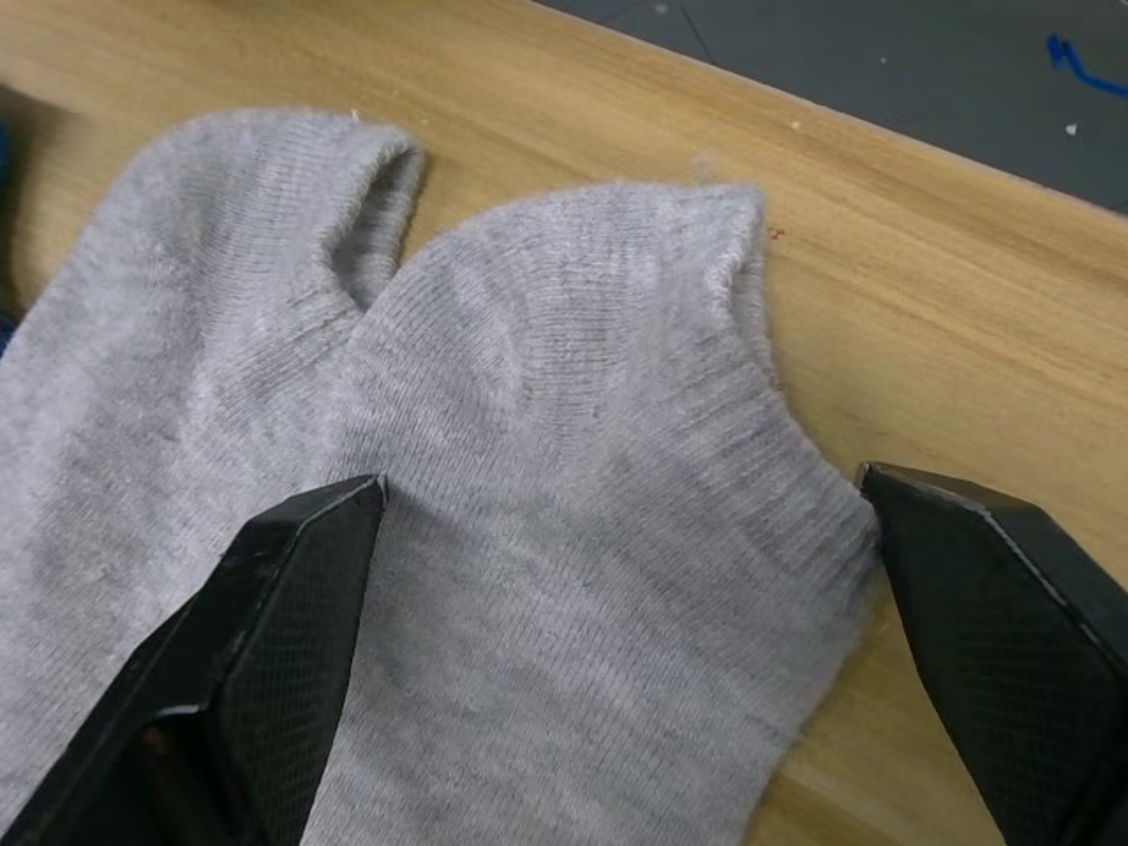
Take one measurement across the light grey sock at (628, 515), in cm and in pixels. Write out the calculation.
Real size ≈ 7.0 cm
Edge pixels: (386, 513), (871, 518)
Apparent size = √((871 - 386)² + (518 - 513)²) = 485 px
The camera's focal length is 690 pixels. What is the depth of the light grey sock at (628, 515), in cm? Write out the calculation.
Distance = focal length × real size / apparent size = 690 × 7.0 / 485 = 10.0 cm
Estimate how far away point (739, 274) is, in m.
0.105
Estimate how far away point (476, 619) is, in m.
0.099
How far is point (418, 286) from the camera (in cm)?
11.0
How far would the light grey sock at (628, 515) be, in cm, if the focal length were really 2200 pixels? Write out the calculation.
Distance = focal length × real size / apparent size = 2200 × 7.0 / 485 = 31.8 cm
